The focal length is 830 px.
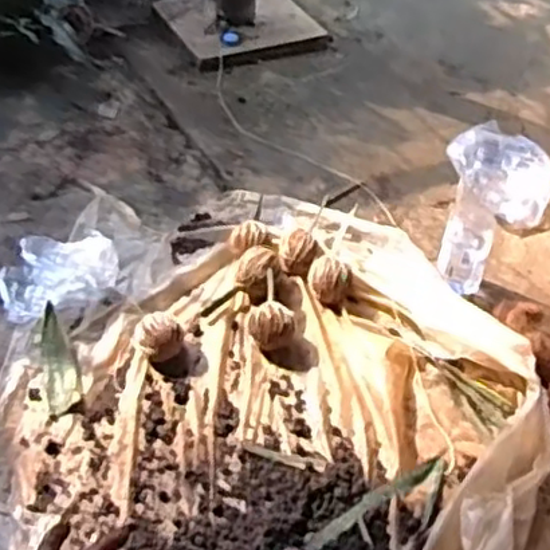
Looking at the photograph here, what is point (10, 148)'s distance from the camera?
1461mm

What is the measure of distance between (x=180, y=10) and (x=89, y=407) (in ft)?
3.50

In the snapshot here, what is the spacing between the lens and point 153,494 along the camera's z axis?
95.3cm

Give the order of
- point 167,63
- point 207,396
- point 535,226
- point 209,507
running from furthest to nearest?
point 167,63 > point 535,226 > point 207,396 > point 209,507

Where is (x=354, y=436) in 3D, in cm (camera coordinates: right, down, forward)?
(9.8, 19.9, 100.9)

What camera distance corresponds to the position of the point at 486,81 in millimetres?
1696

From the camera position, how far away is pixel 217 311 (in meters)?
1.16

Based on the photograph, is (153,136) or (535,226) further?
(153,136)

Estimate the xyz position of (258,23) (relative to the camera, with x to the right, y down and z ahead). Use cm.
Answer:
(-3.5, -53.6, 178.2)

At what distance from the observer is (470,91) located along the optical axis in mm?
1669

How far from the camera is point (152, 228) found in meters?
1.30

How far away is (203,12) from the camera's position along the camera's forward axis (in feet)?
5.90

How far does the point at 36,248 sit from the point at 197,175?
13.63 inches

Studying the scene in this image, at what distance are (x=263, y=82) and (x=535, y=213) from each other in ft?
2.03

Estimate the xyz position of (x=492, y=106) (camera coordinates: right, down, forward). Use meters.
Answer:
(0.430, -0.332, 1.628)

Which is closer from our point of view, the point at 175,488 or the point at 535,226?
the point at 175,488

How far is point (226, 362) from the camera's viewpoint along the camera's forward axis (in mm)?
1099

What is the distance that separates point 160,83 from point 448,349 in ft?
2.82

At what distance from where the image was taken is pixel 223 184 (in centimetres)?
141.0

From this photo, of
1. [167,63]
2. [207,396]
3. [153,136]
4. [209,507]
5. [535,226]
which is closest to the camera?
[209,507]

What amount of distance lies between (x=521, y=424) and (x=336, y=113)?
2.550 ft

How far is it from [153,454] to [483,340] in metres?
0.44
